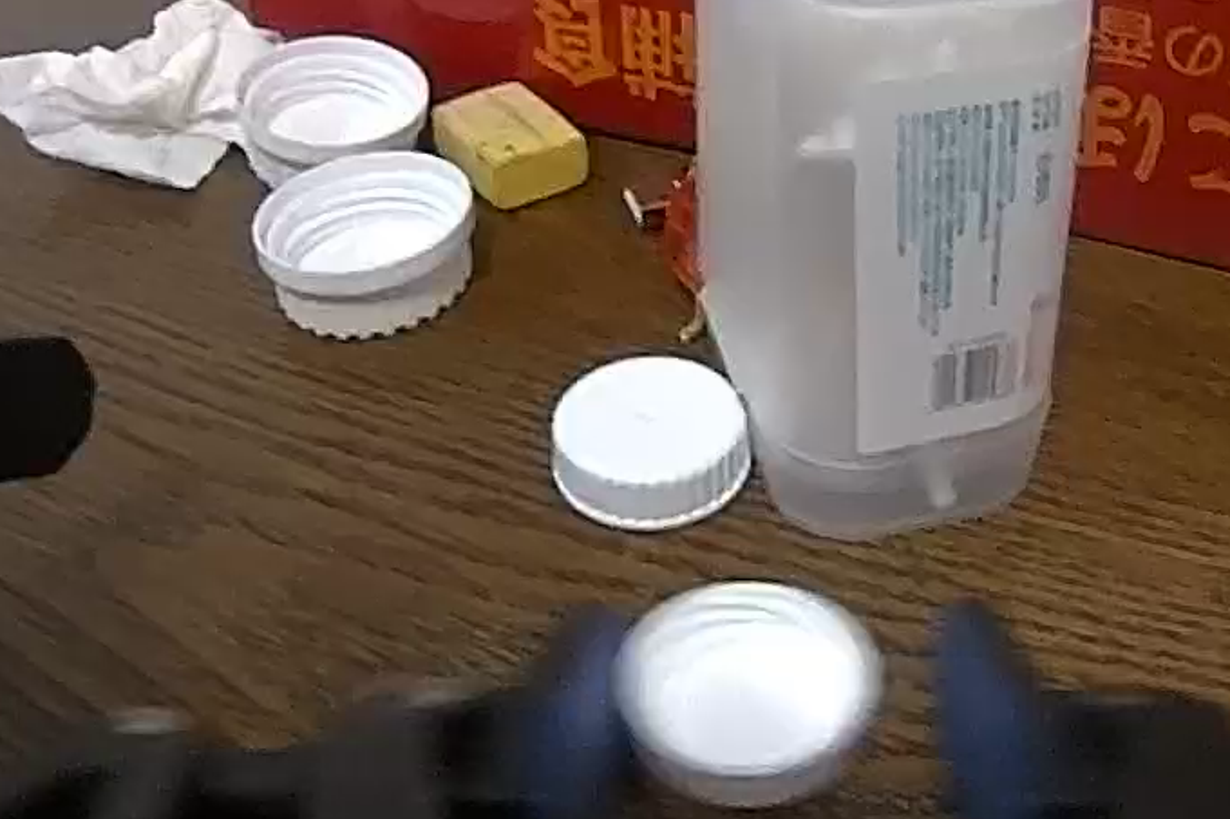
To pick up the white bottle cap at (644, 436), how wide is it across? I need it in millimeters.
29
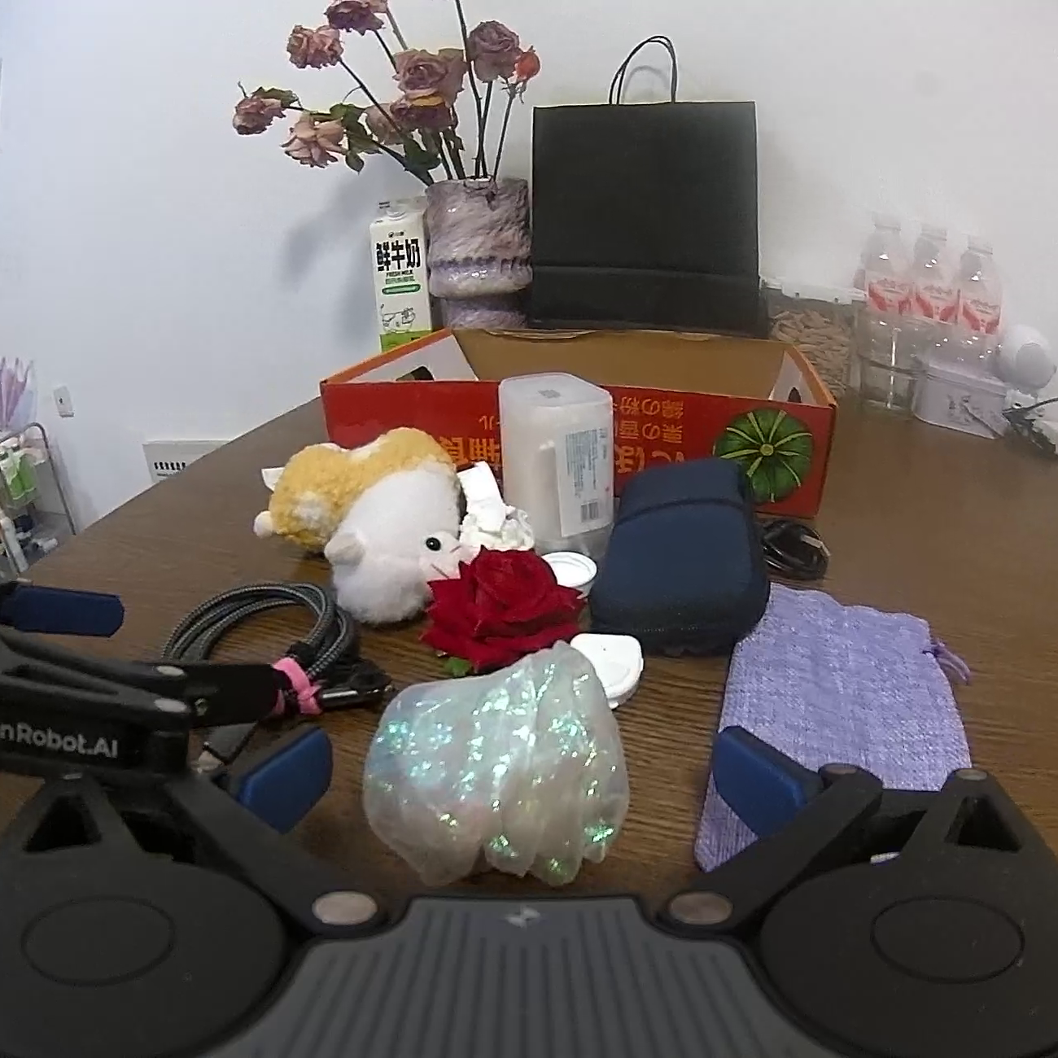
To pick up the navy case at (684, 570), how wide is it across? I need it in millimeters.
67
